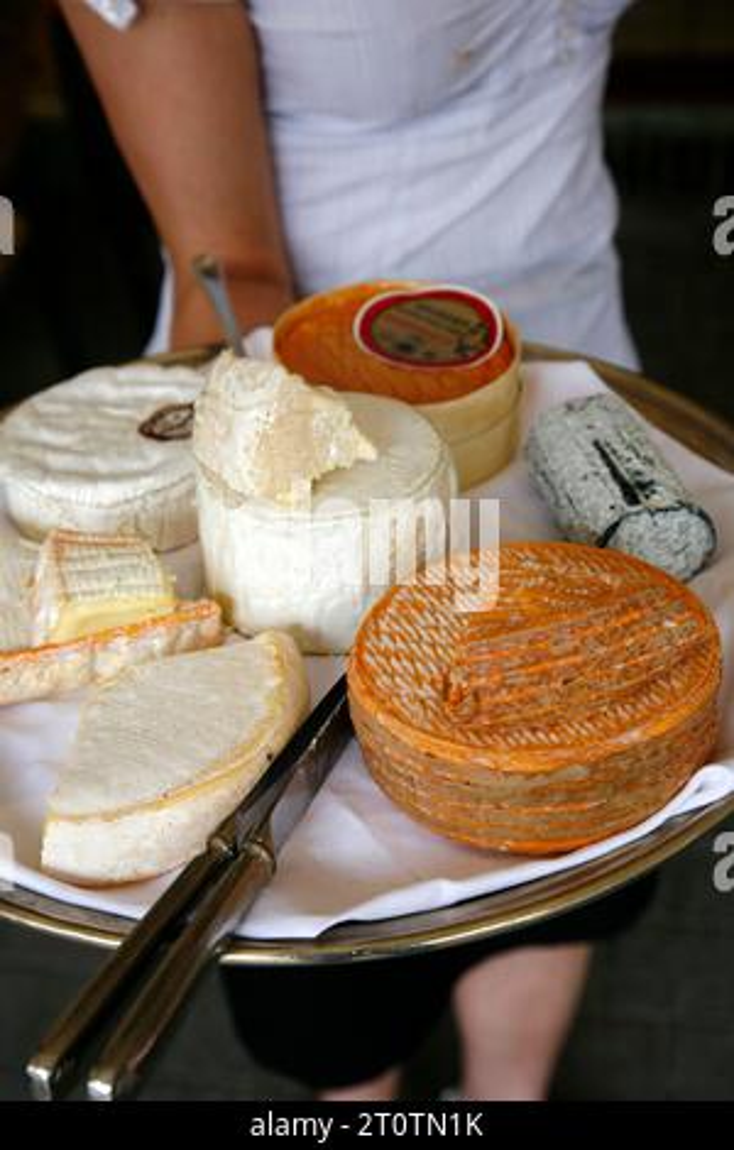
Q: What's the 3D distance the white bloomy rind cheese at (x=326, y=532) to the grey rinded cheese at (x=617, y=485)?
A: 12.3 cm.
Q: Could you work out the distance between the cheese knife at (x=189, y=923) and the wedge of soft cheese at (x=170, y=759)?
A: 7.3 cm.
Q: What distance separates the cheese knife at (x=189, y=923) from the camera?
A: 66.7 cm.
